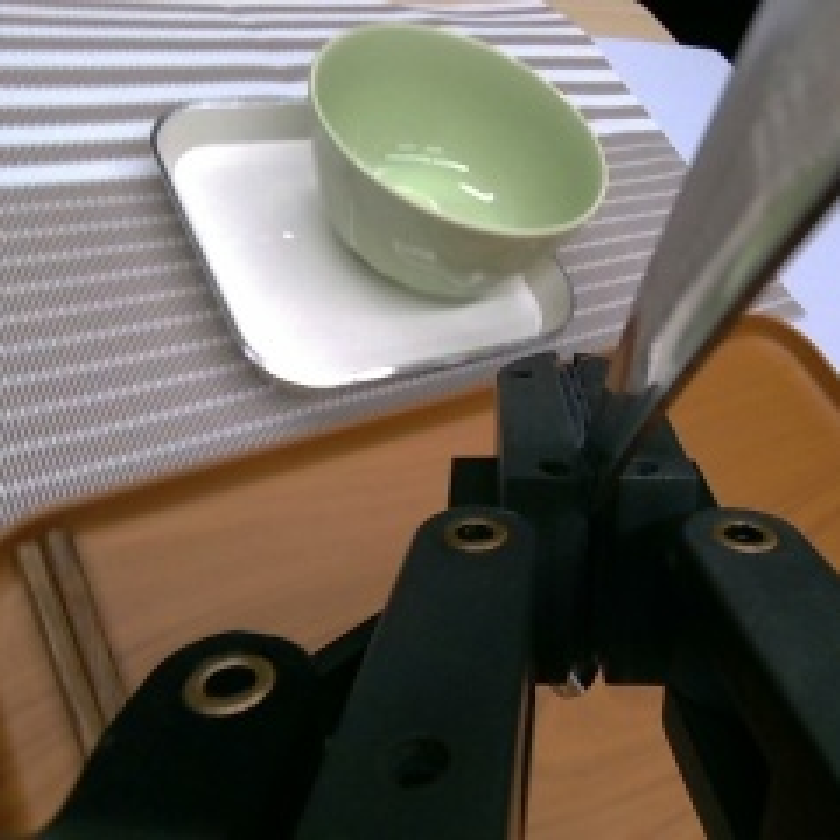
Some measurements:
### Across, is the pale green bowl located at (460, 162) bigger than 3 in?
yes

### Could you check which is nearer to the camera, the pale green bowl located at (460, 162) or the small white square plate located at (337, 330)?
Should be the small white square plate.

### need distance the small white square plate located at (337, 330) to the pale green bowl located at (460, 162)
Just about 110 mm.

